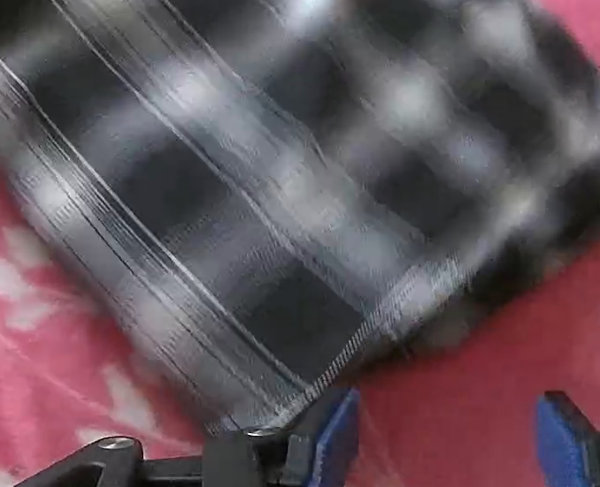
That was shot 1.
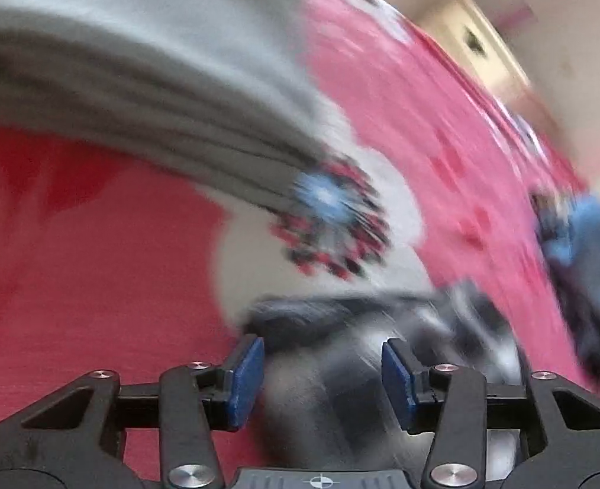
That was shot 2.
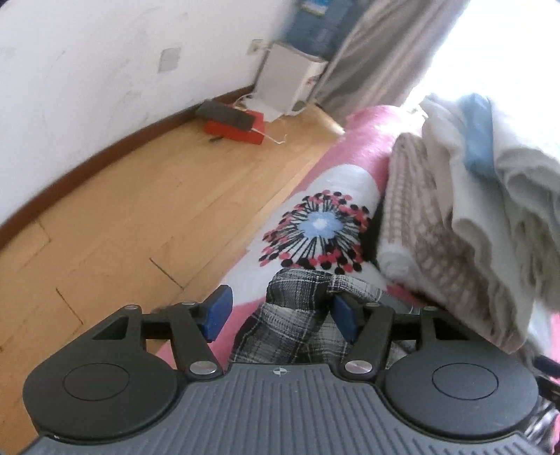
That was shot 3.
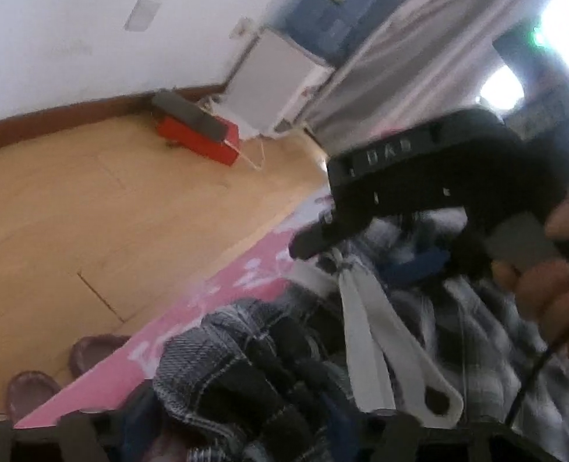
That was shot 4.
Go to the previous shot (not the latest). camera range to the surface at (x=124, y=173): 74.4 cm
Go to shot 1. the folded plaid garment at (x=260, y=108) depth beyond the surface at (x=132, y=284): 3.5 cm
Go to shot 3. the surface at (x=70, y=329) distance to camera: 44.6 cm
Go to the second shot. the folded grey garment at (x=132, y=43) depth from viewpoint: 17.9 cm
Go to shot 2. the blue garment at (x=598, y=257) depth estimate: 56.5 cm
